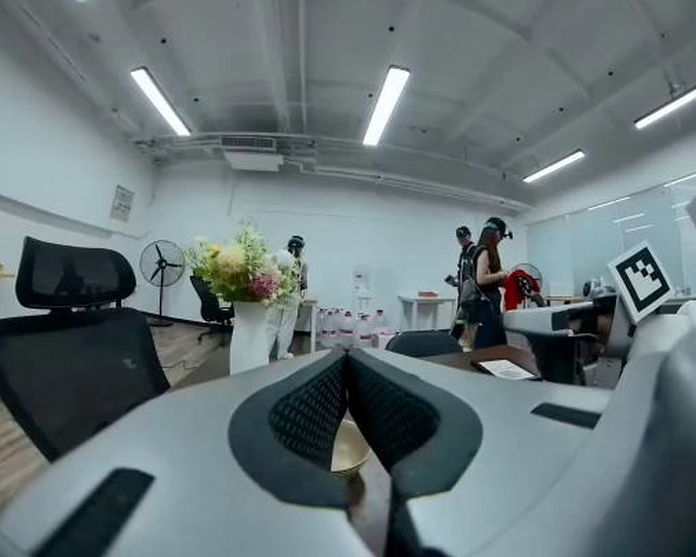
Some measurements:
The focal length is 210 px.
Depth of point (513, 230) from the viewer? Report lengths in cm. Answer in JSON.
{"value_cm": 405.0}
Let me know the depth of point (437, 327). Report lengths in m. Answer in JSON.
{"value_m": 3.684}
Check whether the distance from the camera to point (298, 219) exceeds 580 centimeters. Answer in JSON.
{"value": false}
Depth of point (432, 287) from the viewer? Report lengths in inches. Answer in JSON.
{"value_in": 143.4}
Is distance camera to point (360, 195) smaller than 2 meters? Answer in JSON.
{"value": false}
